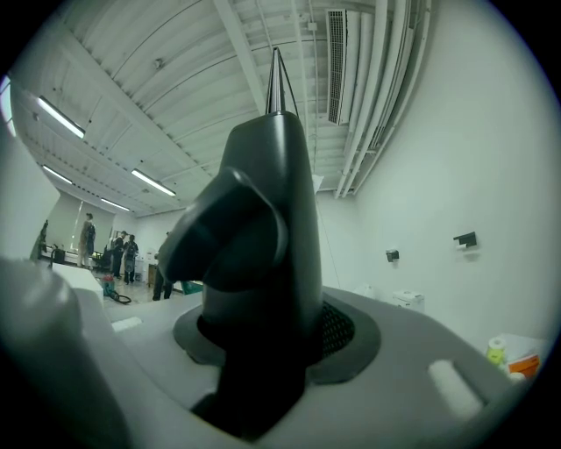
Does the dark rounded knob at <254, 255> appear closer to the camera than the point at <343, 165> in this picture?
yes

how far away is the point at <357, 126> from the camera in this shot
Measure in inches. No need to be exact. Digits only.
49

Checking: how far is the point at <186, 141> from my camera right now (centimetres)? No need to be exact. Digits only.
170

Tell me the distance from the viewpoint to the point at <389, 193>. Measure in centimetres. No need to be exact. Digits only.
154

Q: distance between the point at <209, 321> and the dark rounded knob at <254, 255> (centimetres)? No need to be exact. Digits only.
5

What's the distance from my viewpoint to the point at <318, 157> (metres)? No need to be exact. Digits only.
2.20

